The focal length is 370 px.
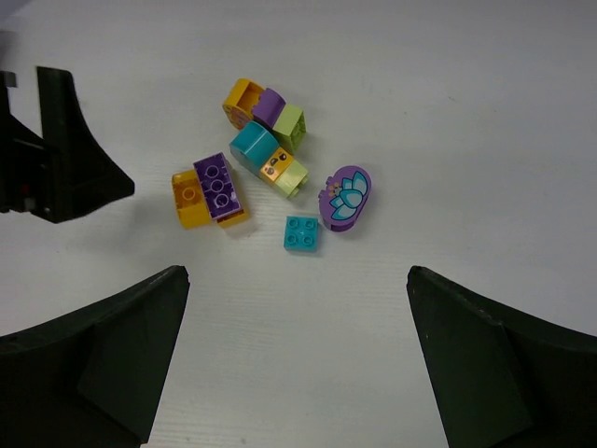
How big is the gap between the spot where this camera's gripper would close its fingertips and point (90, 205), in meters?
0.21

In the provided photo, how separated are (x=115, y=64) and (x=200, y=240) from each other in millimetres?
255

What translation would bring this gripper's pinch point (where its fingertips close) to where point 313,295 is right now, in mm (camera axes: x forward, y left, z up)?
(216, -18, -51)

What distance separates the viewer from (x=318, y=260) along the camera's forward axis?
1.222 ft

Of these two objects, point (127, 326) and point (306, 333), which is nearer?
point (127, 326)

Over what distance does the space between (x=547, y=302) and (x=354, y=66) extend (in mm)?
315

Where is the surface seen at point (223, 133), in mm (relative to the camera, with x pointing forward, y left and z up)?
(416, 81, 100)

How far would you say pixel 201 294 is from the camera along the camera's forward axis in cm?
37.6

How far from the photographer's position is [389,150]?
392 mm

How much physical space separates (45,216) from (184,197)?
0.14 m

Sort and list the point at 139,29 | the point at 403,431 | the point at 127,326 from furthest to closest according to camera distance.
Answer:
the point at 139,29, the point at 403,431, the point at 127,326

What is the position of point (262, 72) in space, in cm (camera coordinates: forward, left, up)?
(43.0, 3.8, 17.6)

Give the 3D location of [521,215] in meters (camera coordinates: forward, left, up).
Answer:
(0.363, -0.226, 0.008)

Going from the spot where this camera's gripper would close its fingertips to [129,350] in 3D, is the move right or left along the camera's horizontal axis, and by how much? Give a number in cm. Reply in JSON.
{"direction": "left", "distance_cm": 4.6}

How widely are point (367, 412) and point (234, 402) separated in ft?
0.41

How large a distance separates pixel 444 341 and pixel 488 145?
336 millimetres

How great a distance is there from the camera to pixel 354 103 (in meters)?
0.41

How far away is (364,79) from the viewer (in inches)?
16.33

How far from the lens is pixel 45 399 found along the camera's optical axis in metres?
0.07

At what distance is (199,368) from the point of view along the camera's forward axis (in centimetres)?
35.9

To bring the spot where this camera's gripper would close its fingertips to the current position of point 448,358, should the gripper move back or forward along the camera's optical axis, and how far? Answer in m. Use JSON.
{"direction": "back", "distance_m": 0.041}

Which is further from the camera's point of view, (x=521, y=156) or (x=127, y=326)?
(x=521, y=156)

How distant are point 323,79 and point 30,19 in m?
0.40

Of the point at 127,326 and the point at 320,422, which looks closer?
the point at 127,326

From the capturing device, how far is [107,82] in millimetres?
447

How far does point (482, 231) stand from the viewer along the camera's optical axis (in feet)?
1.19

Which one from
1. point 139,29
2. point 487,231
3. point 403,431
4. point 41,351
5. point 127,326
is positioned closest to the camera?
point 41,351
